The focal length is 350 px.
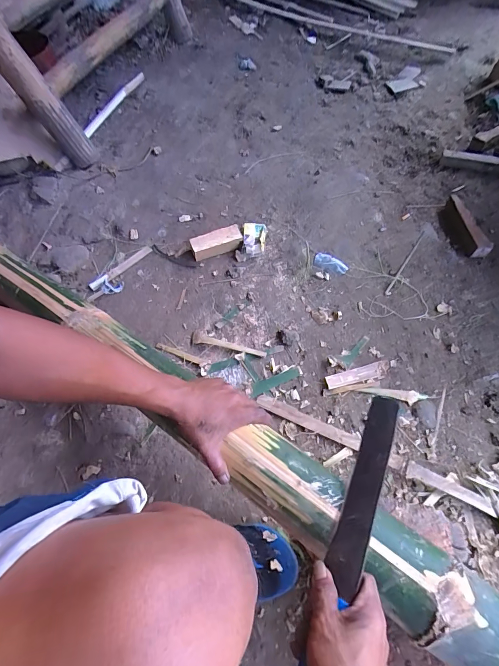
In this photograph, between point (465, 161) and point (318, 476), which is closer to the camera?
point (318, 476)

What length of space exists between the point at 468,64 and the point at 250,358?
1.924 m

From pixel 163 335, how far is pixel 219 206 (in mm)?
441

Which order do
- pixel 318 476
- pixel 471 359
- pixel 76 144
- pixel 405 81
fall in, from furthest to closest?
pixel 405 81 → pixel 76 144 → pixel 471 359 → pixel 318 476

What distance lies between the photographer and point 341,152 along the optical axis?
4.034ft

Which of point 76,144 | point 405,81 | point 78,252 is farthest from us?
point 405,81

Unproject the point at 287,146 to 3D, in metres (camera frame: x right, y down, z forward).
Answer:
(0.136, -0.657, 1.236)

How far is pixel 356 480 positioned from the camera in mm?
420

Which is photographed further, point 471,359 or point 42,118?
point 42,118

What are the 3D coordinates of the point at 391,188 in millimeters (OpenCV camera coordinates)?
(455, -463, 1123)

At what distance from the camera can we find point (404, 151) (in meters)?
1.277

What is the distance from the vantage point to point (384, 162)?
122.5 centimetres

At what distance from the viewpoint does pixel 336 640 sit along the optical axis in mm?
293

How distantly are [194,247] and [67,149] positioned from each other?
526mm

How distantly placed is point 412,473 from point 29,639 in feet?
1.986

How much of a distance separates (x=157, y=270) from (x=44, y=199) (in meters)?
0.413

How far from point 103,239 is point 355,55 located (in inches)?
68.38

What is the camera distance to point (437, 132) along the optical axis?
134.0 cm

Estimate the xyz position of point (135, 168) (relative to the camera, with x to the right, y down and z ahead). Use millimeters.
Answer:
(-335, -482, 1030)

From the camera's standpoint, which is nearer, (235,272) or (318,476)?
(318,476)

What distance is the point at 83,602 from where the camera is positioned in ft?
0.570

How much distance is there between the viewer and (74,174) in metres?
1.028

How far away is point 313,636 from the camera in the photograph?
30.5 centimetres
